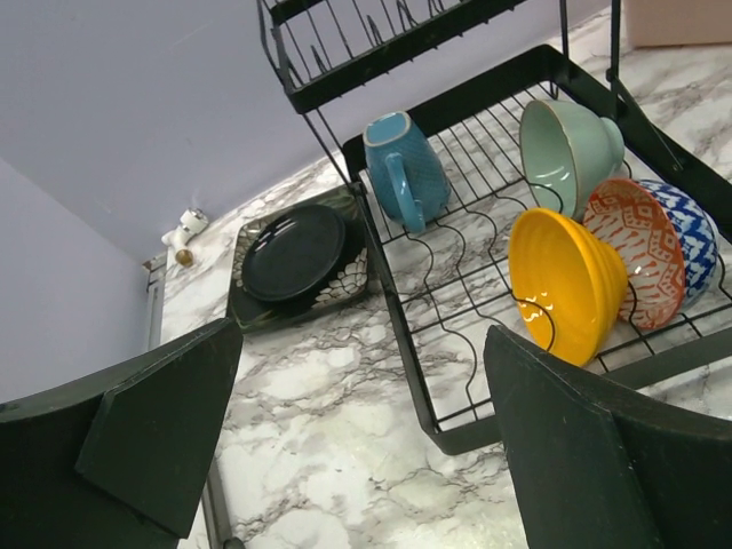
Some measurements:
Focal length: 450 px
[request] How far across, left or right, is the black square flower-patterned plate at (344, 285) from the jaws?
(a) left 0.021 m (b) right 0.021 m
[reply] (a)
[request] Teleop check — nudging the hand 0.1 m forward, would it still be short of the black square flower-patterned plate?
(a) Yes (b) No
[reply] (a)
